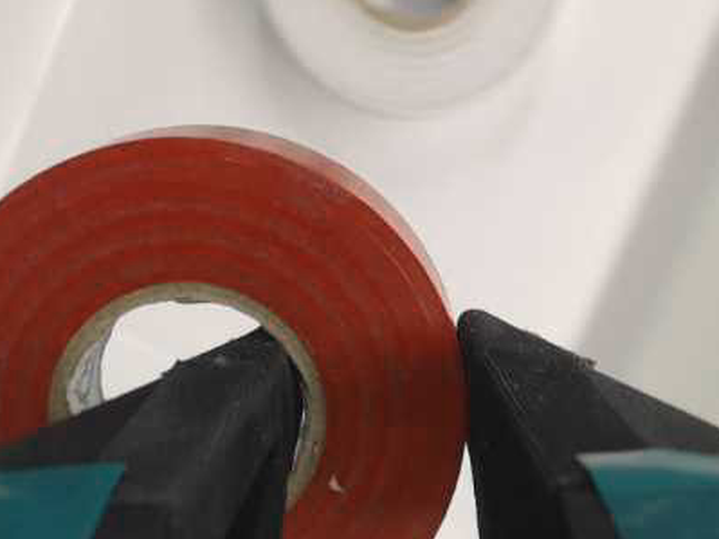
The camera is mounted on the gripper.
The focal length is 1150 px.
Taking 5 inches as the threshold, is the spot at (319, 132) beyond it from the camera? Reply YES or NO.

YES

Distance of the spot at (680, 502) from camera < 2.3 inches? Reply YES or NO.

NO

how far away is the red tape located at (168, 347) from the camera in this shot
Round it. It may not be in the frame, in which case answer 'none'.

12 inches

